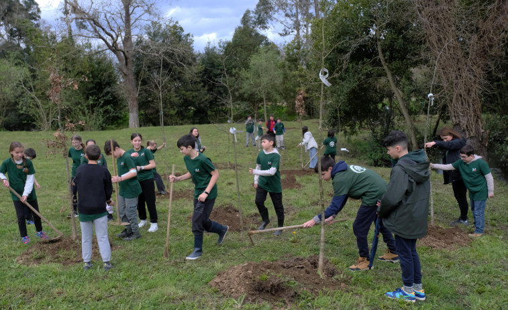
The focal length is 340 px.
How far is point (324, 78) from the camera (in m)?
4.266
